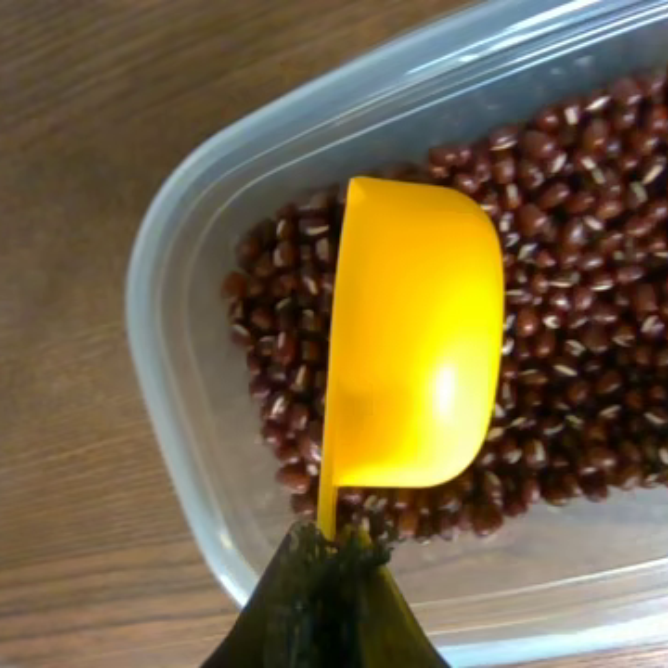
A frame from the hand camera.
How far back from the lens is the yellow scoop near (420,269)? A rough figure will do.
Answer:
Its depth is about 0.10m.
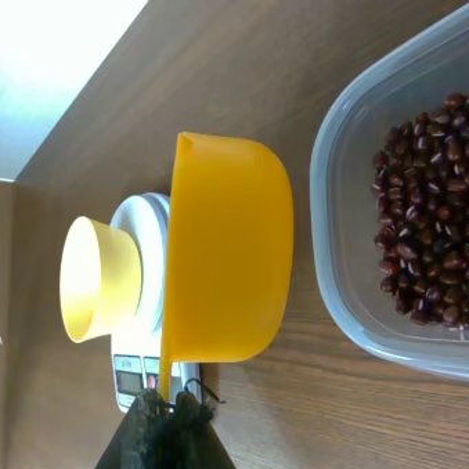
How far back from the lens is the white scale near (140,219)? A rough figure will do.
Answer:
Its depth is about 0.42m.
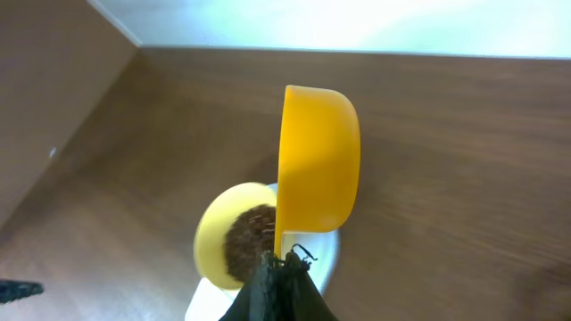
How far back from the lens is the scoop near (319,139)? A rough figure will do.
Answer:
Its depth is about 0.10m.
